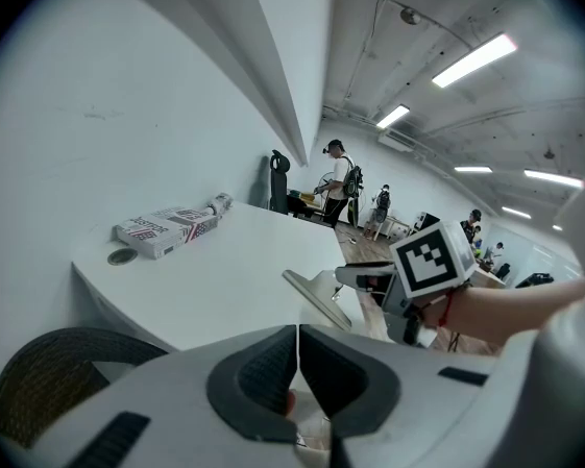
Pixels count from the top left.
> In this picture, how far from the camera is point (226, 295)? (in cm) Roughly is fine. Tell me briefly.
The range from the camera to point (226, 295) is 25 cm.
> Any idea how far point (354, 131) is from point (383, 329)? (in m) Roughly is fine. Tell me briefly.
Taking depth into account, point (354, 131) and point (383, 329) are 4.94 m apart.
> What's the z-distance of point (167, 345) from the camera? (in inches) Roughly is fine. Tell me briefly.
The distance from the camera to point (167, 345) is 5 in.
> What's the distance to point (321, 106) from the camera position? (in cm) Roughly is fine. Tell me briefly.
The z-distance from the camera to point (321, 106) is 311 cm.
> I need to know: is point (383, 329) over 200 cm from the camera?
no
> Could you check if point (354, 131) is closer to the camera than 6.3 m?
yes
